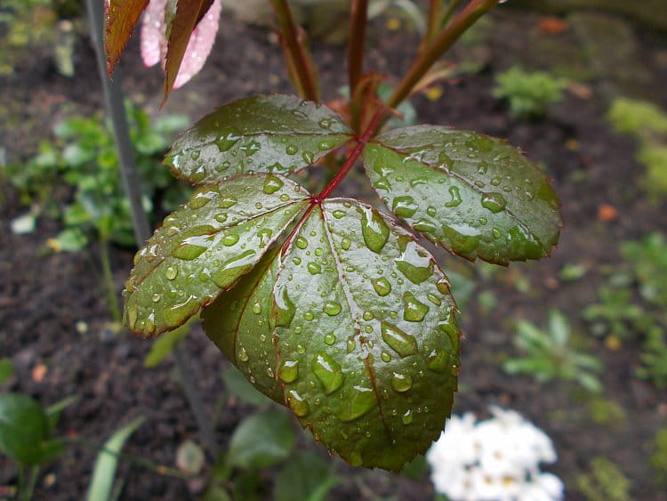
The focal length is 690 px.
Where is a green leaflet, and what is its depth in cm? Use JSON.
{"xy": [349, 335], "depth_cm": 13.2}
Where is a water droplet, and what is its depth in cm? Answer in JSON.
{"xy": [373, 230], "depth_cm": 14.2}
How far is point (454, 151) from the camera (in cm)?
15.4
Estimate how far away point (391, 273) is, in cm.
13.8
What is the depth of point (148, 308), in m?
0.141
